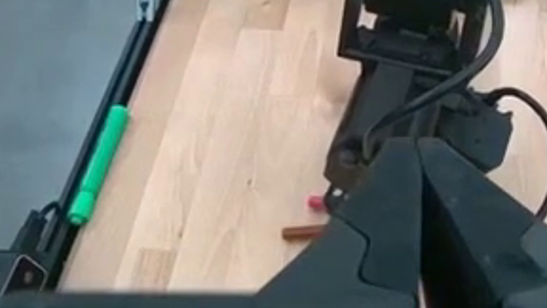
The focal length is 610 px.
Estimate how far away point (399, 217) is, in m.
0.074
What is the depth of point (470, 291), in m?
0.068
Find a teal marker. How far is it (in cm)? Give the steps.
Position in the image: (116, 116)
Endpoints: (75, 225), (121, 106)
Span in pixels = sqrt((121 - 75)^2 + (225 - 106)^2) = 128 px
Real span: about 12.0 cm
Distance from the camera = focal length * real span / span in pixels = 610 * 12.0 / 128 = 57.2 cm
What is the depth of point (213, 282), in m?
0.504
